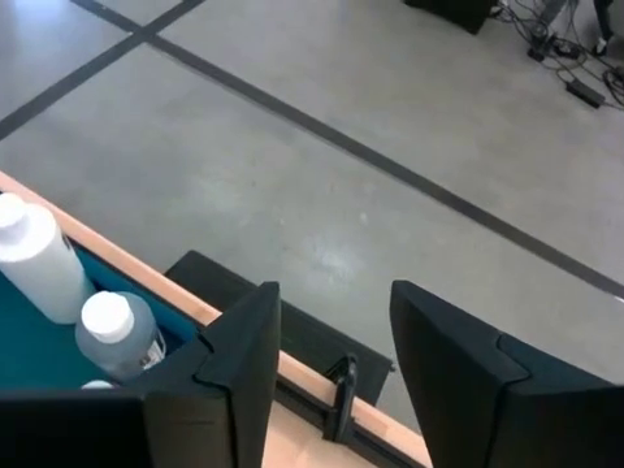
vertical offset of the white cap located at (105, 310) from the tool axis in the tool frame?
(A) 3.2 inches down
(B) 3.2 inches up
(A) 3.2 inches down
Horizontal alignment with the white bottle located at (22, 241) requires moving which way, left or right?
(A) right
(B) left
(B) left
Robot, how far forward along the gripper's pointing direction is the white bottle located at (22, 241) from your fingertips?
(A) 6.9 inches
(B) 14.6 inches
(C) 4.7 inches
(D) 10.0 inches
(A) 6.9 inches
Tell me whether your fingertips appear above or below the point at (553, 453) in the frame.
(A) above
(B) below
(A) above
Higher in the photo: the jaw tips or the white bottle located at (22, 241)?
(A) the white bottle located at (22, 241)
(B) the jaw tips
(A) the white bottle located at (22, 241)
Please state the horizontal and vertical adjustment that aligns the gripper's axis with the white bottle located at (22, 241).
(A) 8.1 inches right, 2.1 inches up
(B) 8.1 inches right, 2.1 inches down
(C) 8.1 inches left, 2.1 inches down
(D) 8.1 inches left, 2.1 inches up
(C) 8.1 inches left, 2.1 inches down
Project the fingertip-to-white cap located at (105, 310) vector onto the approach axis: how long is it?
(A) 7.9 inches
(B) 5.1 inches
(B) 5.1 inches
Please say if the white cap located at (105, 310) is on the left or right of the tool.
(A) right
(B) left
(B) left
